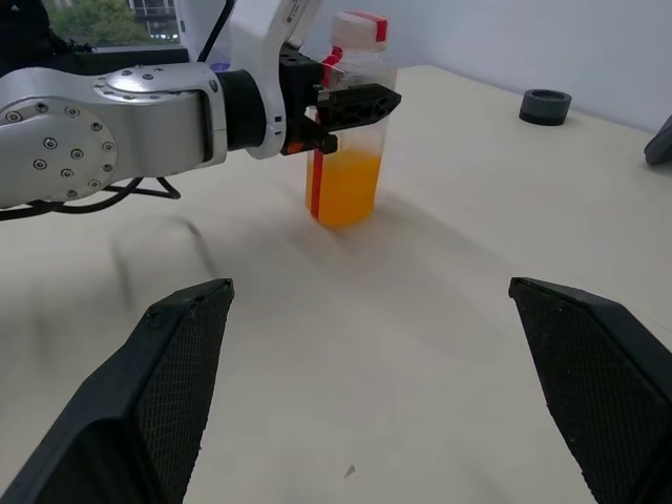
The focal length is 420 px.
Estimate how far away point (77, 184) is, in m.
0.222
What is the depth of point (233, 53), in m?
0.257
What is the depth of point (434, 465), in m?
0.199
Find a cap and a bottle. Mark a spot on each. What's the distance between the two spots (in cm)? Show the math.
Cap: at (355, 30), depth ≈ 26.3 cm
Bottle: at (341, 181), depth ≈ 33.3 cm
Gap across the image ≈ 8.5 cm
Depth gap = 33.3 - 26.3 = 7.0 cm
Total distance = √(gap across the image² + depth gap²) = √(8.5² + 7.0²) = 11.0 cm
